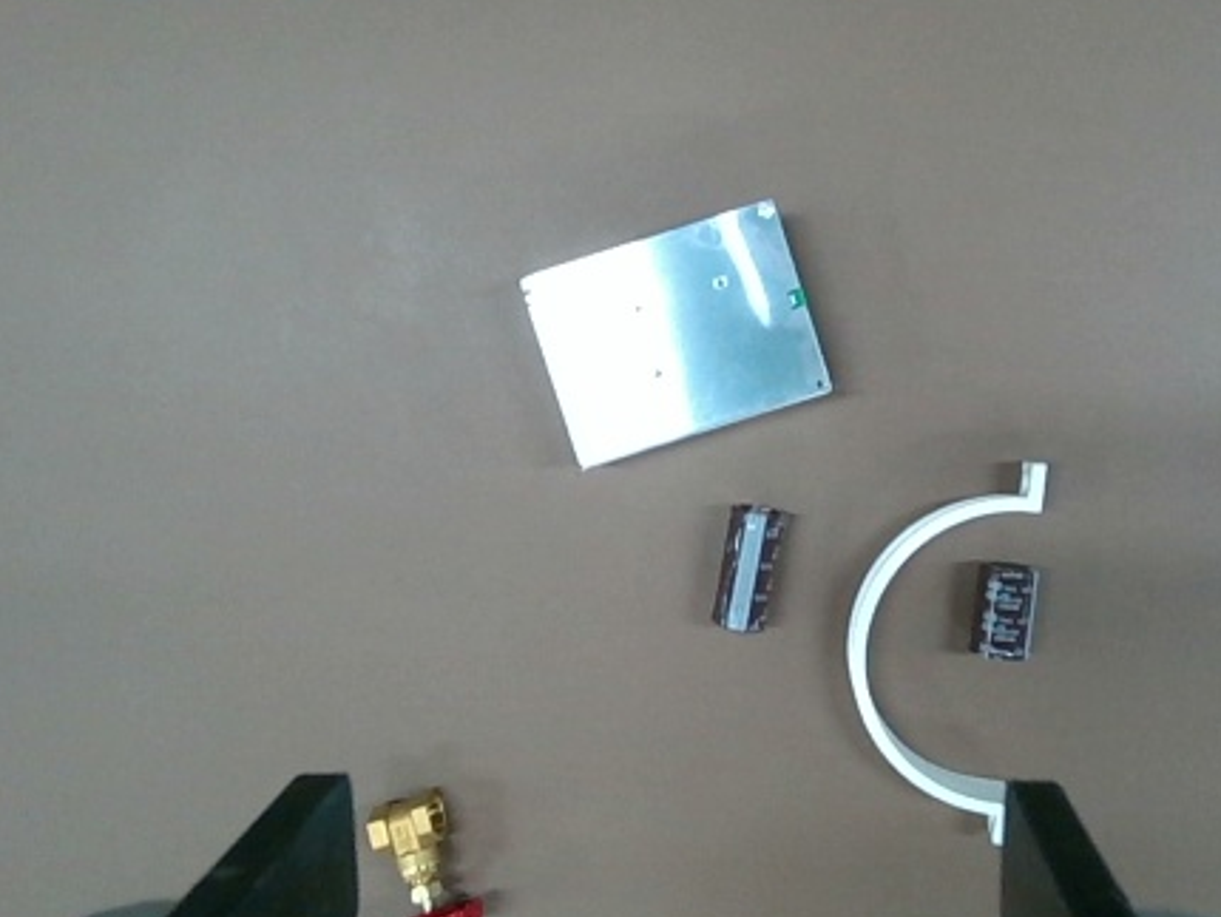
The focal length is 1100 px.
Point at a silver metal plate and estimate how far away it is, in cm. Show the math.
Location: (677, 333)
Endpoints: (551, 372), (801, 295)
Size in the image = sqrt((801 - 551)^2 + (372 - 295)^2) = 262 px
True size ≈ 12.8 cm
Depth = focal length * true size / size in the image = 1100 * 12.8 / 262 = 53.7 cm
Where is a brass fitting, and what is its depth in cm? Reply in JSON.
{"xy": [407, 824], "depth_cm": 57.4}
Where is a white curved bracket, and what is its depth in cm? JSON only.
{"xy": [969, 793], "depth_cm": 56.9}
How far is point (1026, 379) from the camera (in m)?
0.58
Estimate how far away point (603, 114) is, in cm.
57.1
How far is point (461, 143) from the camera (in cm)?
57.3
